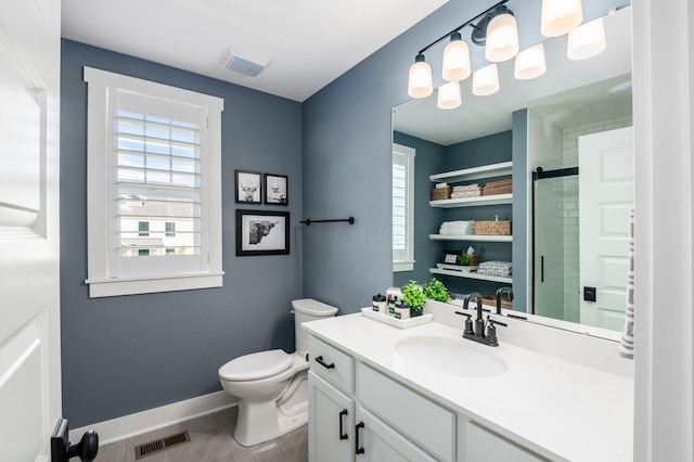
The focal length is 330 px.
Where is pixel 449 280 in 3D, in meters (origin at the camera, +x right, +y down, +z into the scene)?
(0.55, 0.26, 1.76)

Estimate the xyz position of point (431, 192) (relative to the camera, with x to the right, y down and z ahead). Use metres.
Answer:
(0.47, -0.22, 1.84)

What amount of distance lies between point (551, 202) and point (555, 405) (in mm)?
770

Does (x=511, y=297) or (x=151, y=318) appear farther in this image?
(x=151, y=318)

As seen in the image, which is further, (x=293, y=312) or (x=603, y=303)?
(x=293, y=312)

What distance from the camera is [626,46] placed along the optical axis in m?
1.14

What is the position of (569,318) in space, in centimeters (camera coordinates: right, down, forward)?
(87, 34, 128)

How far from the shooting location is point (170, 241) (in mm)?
2373

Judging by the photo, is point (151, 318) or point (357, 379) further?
point (151, 318)

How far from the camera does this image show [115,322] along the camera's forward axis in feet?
7.23

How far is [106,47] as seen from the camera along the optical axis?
2.13 meters

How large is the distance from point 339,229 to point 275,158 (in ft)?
2.93

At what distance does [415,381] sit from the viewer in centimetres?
108

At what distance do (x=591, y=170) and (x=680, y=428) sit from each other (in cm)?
114

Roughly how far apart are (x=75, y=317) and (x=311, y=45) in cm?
229

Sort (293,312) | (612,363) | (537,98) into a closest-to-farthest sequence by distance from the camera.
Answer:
(612,363) → (537,98) → (293,312)

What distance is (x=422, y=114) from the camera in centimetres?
189

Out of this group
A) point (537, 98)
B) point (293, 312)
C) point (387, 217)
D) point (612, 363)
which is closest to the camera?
point (612, 363)

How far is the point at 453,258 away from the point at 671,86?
1439 mm

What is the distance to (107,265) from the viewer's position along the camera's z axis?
2166mm

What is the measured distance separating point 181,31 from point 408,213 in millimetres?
1738

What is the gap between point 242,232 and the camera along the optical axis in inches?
105

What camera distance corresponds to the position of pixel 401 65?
2.00 m
